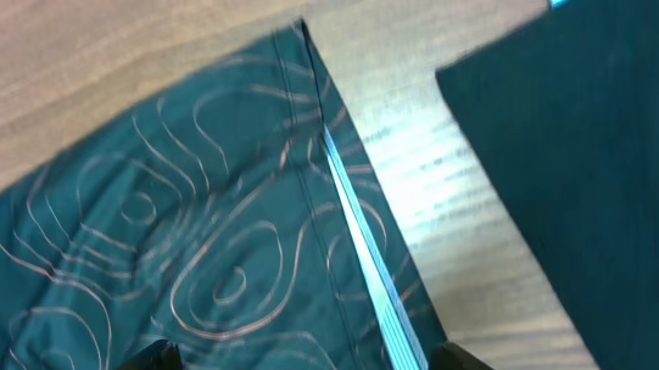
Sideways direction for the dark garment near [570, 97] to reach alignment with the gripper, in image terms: left.
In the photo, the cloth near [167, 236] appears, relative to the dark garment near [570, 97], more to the left.
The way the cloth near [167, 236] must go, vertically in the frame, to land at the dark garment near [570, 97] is up.
